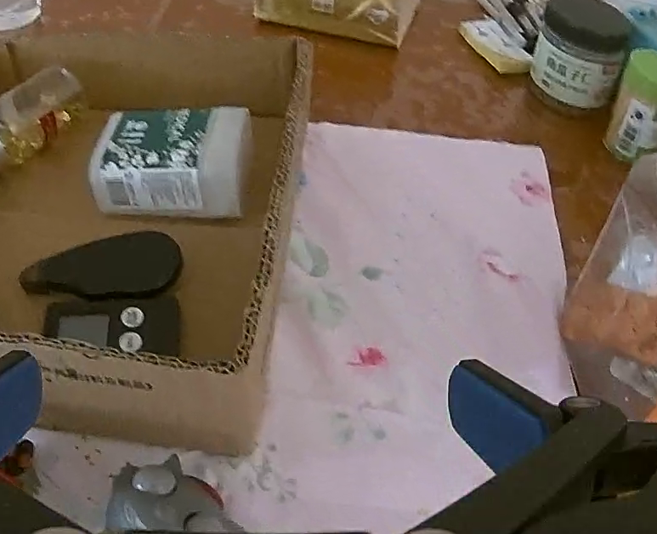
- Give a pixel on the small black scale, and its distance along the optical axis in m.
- <112, 325>, 0.289 m
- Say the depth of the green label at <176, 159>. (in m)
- I'd say 0.319 m.
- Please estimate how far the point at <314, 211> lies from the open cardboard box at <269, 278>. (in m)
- Close to 0.135 m.
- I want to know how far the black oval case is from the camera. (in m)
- 0.305 m or so.
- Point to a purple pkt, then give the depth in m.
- This photo doesn't show any purple pkt.
